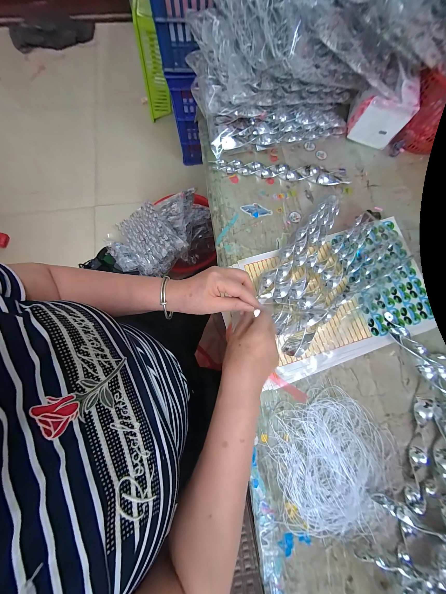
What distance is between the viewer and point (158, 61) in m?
1.136

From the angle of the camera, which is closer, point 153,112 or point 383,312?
point 383,312

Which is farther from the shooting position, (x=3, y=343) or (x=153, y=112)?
(x=153, y=112)

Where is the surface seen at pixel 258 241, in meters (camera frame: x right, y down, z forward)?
(0.073, -0.114, 0.386)

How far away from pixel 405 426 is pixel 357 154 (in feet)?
1.842

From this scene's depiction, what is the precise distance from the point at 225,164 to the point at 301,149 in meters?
0.195

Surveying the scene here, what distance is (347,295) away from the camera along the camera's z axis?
0.332 metres

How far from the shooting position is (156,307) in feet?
0.886

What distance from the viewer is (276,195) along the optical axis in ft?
1.353

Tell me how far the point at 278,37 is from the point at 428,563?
31.55 inches

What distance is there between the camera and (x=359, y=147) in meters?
0.447

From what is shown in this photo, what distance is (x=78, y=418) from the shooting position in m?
0.162

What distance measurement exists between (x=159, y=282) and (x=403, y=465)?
48.5 centimetres

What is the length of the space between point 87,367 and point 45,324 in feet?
0.173

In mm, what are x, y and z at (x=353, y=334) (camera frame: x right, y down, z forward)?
(233, 66, 339)

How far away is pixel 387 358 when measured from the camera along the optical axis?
1.120ft

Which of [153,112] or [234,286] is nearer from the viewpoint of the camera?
[234,286]

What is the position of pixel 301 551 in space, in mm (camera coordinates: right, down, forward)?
(117, 378, 282)

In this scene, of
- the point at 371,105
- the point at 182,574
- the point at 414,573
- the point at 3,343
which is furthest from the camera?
the point at 371,105

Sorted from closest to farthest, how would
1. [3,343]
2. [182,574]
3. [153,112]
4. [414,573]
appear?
[3,343]
[182,574]
[414,573]
[153,112]

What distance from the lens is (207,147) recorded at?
0.441m

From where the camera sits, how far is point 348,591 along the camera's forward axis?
272 millimetres

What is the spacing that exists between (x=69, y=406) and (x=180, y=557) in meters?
0.181
